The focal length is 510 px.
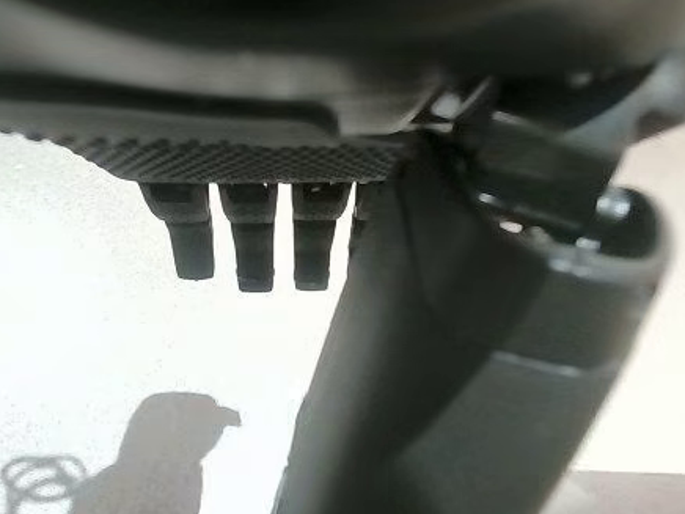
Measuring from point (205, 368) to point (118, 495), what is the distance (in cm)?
15.5

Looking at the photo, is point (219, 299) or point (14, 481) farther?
point (219, 299)

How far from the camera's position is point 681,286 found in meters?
1.097

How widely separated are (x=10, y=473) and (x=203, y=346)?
0.223 meters

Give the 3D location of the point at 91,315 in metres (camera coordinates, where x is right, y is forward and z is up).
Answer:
(-0.277, 0.540, -0.064)

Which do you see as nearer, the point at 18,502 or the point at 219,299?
the point at 18,502

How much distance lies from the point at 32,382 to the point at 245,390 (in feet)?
0.727

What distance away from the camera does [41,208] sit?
0.576 m

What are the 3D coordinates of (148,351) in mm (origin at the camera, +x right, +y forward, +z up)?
(-216, 545, -105)

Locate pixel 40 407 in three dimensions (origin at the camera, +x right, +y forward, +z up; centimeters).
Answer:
(-30.3, 47.9, -15.1)

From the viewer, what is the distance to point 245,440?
0.545 meters

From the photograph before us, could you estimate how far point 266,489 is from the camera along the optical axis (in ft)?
1.745

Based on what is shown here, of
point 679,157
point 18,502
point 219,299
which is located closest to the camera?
point 18,502

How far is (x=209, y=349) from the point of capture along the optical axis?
1.885 feet

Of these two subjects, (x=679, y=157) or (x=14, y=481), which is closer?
(x=14, y=481)

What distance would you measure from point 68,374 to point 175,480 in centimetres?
15.6

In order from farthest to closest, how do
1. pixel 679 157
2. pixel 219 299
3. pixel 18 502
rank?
1. pixel 679 157
2. pixel 219 299
3. pixel 18 502

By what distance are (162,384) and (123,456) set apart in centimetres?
8.3

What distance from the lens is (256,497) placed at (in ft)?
1.720

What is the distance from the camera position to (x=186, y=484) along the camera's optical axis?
502 millimetres

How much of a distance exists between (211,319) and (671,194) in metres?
1.147

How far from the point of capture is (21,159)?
59.6 centimetres

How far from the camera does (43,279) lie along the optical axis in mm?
536
